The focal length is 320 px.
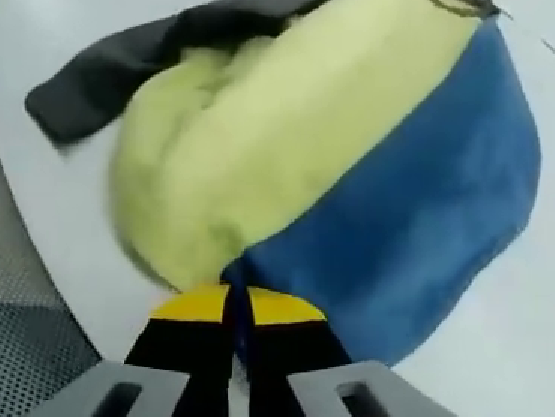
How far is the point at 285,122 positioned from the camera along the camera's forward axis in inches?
6.44

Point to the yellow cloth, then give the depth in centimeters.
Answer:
(260, 134), 15.6 centimeters

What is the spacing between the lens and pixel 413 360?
0.139 metres

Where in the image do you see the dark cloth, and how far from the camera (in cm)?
(140, 59), 19.6 cm

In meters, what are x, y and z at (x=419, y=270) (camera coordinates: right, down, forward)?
(0.064, 0.030, 0.132)

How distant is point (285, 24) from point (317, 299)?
0.180 m

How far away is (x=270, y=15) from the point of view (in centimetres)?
19.3

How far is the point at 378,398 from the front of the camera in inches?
2.22

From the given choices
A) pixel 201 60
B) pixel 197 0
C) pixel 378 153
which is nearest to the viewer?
pixel 378 153

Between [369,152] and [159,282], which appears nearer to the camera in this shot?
[159,282]

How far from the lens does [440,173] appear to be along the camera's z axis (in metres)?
0.161

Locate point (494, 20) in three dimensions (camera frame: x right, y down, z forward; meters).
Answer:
(0.269, -0.201, 0.263)

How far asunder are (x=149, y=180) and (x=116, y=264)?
5.2cm

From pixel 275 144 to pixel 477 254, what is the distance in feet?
0.407

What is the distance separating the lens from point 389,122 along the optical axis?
0.188m

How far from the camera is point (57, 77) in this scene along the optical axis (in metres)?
0.200

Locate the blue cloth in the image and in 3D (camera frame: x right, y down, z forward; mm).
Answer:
(440, 194), at (85, -4, 152)

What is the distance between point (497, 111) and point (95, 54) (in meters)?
0.314

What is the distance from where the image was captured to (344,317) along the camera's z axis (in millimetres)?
125

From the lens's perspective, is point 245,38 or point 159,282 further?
point 245,38
